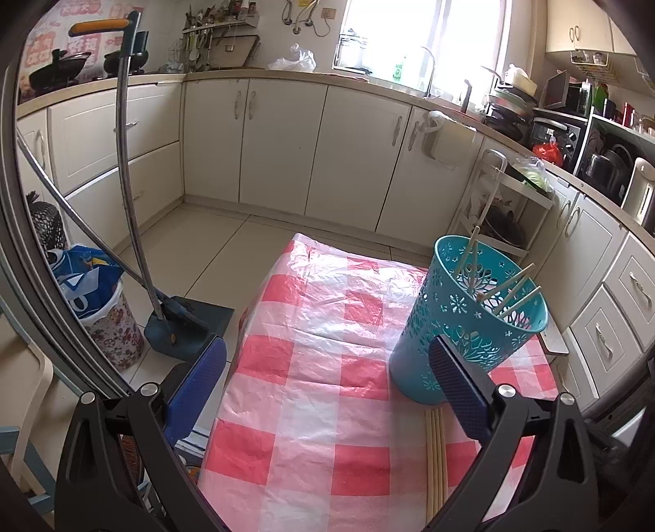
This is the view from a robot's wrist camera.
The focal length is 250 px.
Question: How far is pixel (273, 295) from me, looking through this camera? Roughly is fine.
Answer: 34 centimeters

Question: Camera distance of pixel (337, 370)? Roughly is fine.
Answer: 27 centimeters

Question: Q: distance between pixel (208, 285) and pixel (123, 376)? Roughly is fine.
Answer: 49 centimeters

